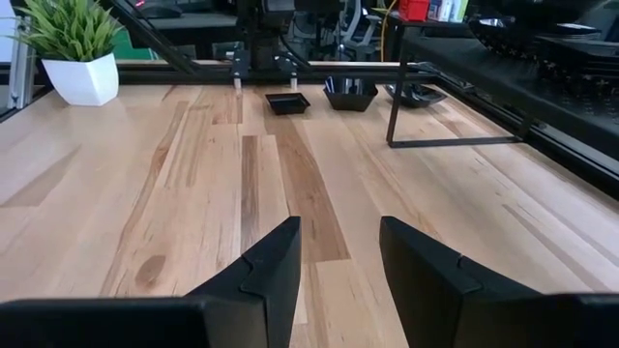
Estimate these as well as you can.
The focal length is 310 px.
Prompt: please estimate depth for the point at (x=215, y=130)
I need it in centimeters.
Response: 43.7

Prompt: Quick check: how far is the point at (x=215, y=130) from the point at (x=185, y=63)? I need it in centimeters.
Response: 23.2

Prompt: Which is nearer to the camera, would you say: the point at (x=404, y=322) or the point at (x=220, y=185)?
Response: point at (x=404, y=322)

